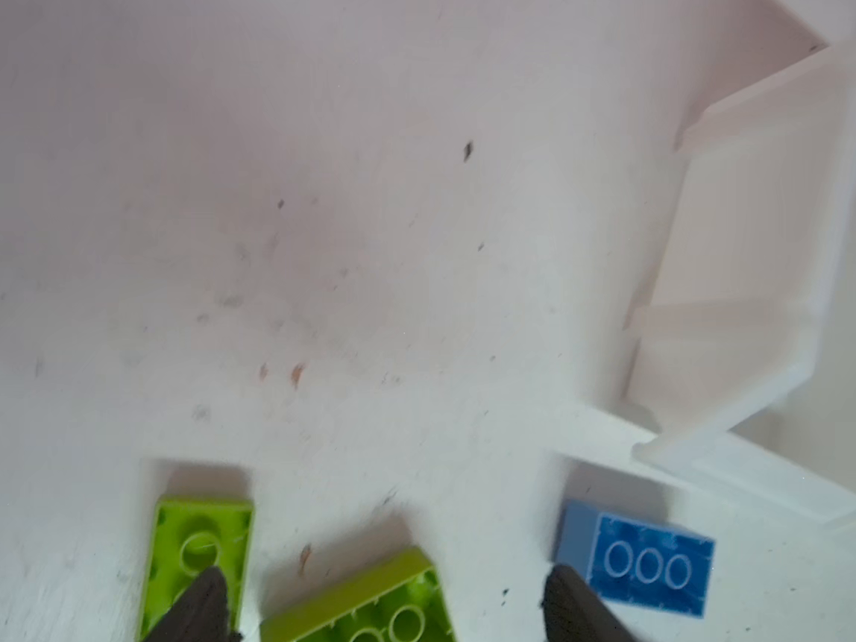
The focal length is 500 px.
- To approach the studded blue brick @ x=643, y=564 from the side facing the translucent green brick @ x=200, y=530, do I come in from the right or left, in the camera view?
- Left
- Would someone who claims the translucent green brick @ x=200, y=530 lies left of the image centre be mistaken?
- No
- Which vertical edge of the picture, left or right, is nearest to the studded blue brick @ x=643, y=564?
- Right
